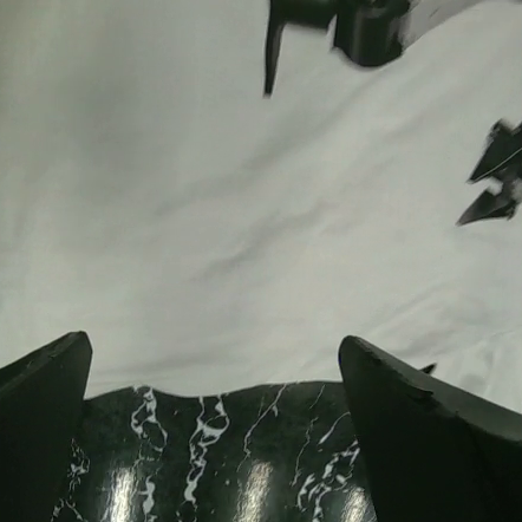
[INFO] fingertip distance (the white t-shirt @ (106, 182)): 15.8 cm
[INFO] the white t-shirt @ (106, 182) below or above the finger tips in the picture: above
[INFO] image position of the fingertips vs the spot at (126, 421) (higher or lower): higher
